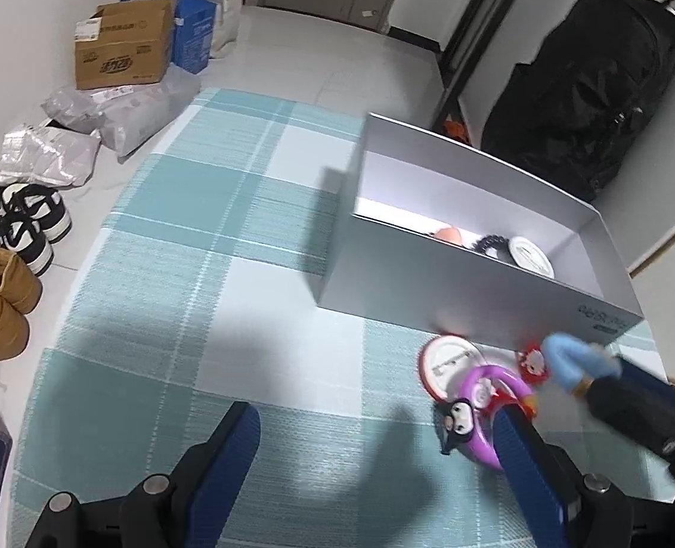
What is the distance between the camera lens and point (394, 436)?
152 millimetres

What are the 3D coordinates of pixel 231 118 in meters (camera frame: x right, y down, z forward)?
(-0.088, -0.127, 0.272)

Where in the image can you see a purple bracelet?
[486, 387]

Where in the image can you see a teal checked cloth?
[185, 280]

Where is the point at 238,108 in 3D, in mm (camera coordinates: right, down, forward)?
(-86, -141, 283)

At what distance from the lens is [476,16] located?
1582 mm

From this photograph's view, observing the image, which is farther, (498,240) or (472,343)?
(498,240)

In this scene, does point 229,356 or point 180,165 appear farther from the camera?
point 180,165

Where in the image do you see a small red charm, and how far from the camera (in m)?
[530,359], 0.185 m

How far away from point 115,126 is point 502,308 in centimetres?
94.9

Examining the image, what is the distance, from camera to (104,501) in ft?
0.204

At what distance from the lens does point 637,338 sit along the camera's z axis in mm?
241

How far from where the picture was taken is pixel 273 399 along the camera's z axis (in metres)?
0.150

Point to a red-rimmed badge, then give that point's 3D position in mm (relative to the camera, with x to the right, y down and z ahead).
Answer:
(450, 358), at (59, 43, 182)

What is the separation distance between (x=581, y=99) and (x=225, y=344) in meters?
0.538

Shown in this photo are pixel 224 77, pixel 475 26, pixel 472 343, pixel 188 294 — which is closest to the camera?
pixel 188 294

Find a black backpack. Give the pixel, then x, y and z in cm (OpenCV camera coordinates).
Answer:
(596, 83), at (34.4, -28.0, 36.5)

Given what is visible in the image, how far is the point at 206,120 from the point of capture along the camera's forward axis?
0.262 metres

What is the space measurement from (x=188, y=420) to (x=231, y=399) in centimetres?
2.1

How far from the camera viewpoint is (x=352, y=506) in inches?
5.02

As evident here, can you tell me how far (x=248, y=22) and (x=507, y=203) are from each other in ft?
6.847

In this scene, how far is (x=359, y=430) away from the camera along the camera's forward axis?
0.493 ft
